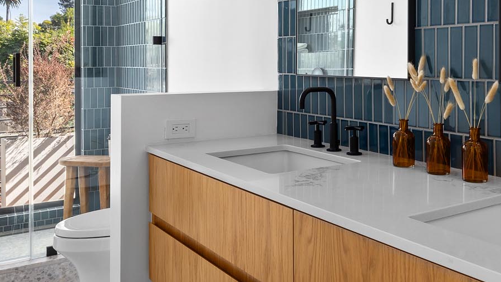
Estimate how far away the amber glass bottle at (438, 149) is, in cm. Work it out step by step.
Edges: (438, 122), (438, 175)
Actual span ≈ 14.0 cm
Apparent span = 175 - 122 = 53 px
Focal length ≈ 570 px
Depth = focal length × actual span / apparent span = 570 × 14.0 / 53 = 150.6 cm
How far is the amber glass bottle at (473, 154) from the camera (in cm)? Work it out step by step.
Edges: (475, 126), (474, 183)
Actual span ≈ 13.9 cm
Apparent span = √((475 - 474)² + (183 - 126)²) = 57 px
Depth = focal length × actual span / apparent span = 570 × 13.9 / 57 = 139.0 cm
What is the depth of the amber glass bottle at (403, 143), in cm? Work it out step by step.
Edges: (403, 118), (403, 167)
Actual span ≈ 13.9 cm
Apparent span = 167 - 118 = 49 px
Depth = focal length × actual span / apparent span = 570 × 13.9 / 49 = 161.7 cm
